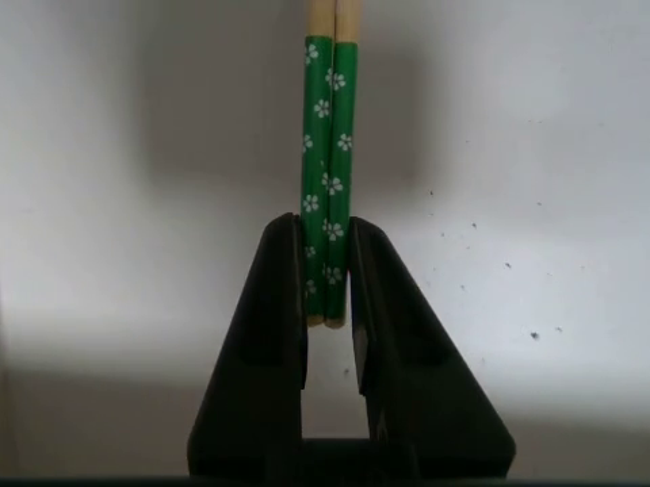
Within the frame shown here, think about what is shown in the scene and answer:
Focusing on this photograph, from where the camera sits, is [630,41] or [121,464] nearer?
[630,41]

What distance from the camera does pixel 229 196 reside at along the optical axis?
0.527 ft

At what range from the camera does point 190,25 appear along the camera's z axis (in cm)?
13.9

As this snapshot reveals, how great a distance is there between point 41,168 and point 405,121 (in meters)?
0.130

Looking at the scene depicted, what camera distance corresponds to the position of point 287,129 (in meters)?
0.152

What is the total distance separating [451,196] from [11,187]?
6.27 inches

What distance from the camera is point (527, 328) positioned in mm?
183

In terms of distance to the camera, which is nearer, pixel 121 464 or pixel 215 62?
pixel 215 62

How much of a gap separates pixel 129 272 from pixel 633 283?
0.194 m

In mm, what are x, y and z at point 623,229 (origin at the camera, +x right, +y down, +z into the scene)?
(108, -5, 169)

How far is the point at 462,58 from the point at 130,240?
0.133 meters

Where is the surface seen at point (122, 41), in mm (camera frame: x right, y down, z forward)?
(-66, -66, 139)

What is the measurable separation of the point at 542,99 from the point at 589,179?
34 mm

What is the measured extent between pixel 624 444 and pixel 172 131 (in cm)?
23.1

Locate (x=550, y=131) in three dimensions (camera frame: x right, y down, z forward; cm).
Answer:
(7.6, -3.8, 15.6)

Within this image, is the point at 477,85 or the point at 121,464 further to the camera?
the point at 121,464

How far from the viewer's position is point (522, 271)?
0.571 ft

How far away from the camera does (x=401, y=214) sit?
0.540 feet

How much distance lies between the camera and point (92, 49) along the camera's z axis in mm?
139

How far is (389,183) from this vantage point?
160mm

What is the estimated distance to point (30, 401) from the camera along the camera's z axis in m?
0.184
